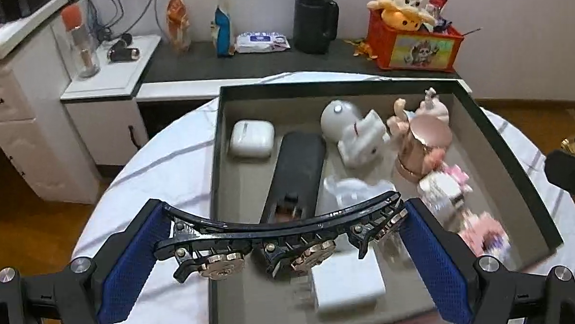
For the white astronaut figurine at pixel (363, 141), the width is 2.0 inches.
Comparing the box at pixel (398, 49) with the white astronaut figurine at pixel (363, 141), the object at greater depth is the box.
